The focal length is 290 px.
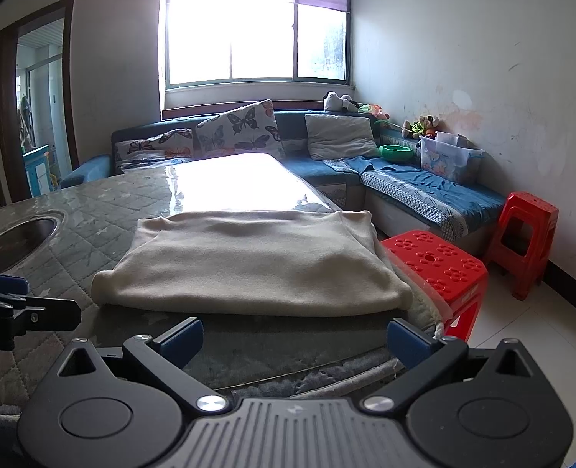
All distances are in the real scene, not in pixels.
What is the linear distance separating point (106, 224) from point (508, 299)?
168.9cm

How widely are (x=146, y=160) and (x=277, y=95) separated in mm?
1641

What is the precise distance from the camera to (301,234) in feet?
0.970

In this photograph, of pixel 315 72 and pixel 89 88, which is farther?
pixel 315 72

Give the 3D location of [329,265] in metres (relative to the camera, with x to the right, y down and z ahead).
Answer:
(0.036, 0.027, 0.245)

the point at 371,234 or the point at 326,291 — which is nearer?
the point at 326,291

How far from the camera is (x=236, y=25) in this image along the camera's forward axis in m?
2.423

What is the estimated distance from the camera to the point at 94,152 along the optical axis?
6.220ft

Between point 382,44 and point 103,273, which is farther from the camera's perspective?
point 382,44

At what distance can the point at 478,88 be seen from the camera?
1.506m

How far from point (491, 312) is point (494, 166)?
3.470 ft

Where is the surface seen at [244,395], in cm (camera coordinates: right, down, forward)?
(-2.8, 10.1, 15.8)

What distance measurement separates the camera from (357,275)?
0.775 feet

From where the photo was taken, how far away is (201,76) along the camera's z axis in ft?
8.518

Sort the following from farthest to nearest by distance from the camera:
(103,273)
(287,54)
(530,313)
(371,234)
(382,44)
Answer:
(287,54)
(382,44)
(530,313)
(371,234)
(103,273)

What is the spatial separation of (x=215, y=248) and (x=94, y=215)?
1.043 feet

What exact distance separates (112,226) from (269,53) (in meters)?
3.035

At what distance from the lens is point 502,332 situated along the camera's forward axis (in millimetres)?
973

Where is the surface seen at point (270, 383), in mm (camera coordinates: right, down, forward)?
(-12, 96, 166)

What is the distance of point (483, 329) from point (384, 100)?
7.752 feet

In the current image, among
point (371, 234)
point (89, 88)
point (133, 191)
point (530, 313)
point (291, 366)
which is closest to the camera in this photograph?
point (291, 366)

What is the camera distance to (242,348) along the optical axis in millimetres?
192

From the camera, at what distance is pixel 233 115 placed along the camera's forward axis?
2006 mm
